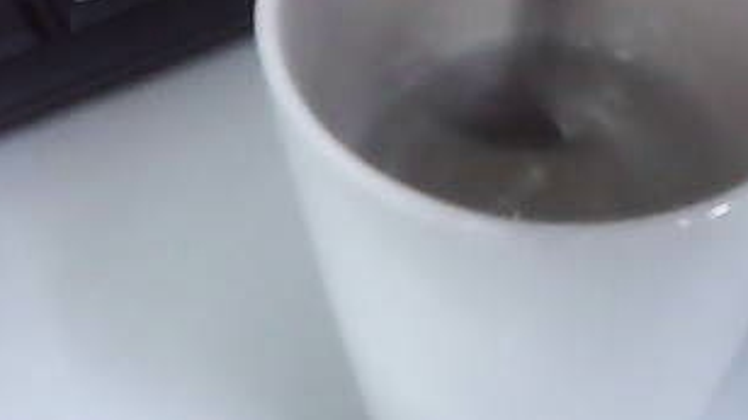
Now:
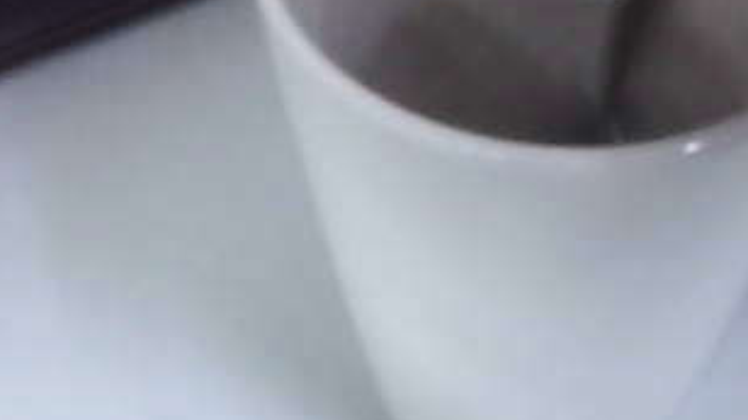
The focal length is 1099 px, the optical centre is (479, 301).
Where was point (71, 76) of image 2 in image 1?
[81, 132]
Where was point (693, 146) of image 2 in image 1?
[687, 222]
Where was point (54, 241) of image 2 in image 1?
[63, 295]
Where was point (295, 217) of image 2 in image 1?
[299, 270]
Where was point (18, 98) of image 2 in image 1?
[28, 154]
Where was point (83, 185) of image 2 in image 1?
[92, 240]
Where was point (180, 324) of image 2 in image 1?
[187, 376]
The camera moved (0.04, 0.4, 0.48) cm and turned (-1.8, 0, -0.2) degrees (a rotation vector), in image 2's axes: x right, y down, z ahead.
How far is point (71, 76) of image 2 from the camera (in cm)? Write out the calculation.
Same point in image 1: (81, 132)
Lens distortion: small
Corrected for the turn = (81, 132) rotated by (1.8, 0, 0.2) degrees = (80, 95)
Shift in y = 95 - 76 = 19 px
Pixels from centre = 95 - 301 = -206 px
Depth = (focal length * move down - pixels from centre * move ahead) / shift = (1099 * 0.4 - (-206) * 0.48) / 19 = (439.6 - (-98.88)) / 19 = 538.48 / 19 = 28.3 cm
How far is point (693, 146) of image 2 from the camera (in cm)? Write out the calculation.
Same point in image 1: (687, 222)
Lens distortion: small
Corrected for the turn = (687, 222) rotated by (1.8, 0, 0.2) degrees = (688, 188)
Shift in y = 188 - 146 = 42 px
Pixels from centre = 188 - 301 = -113 px
Depth = (focal length * move down - pixels from centre * move ahead) / shift = (1099 * 0.4 - (-113) * 0.48) / 42 = (439.6 - (-54.24)) / 42 = 493.84 / 42 = 11.8 cm
